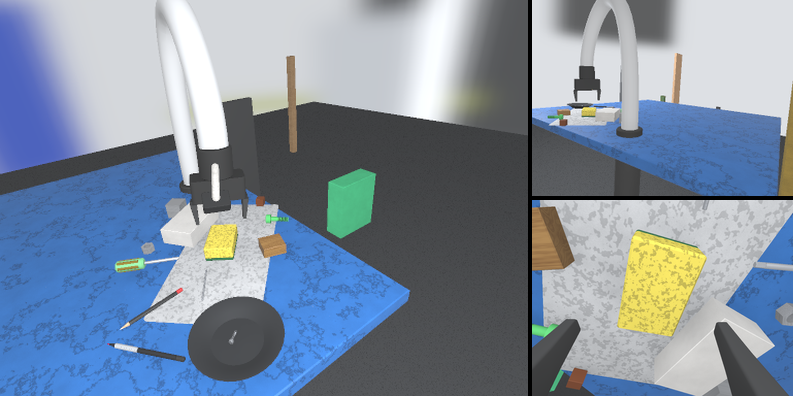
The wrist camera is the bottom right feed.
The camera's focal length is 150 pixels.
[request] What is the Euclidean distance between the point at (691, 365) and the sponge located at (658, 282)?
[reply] ~4.6 inches
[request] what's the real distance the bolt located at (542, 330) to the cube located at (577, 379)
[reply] Estimated: 4.0 inches.
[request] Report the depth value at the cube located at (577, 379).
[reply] The camera is 9.1 inches from the cube located at (577, 379).
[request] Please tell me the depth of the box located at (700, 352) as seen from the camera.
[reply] I'd estimate 6.8 inches.
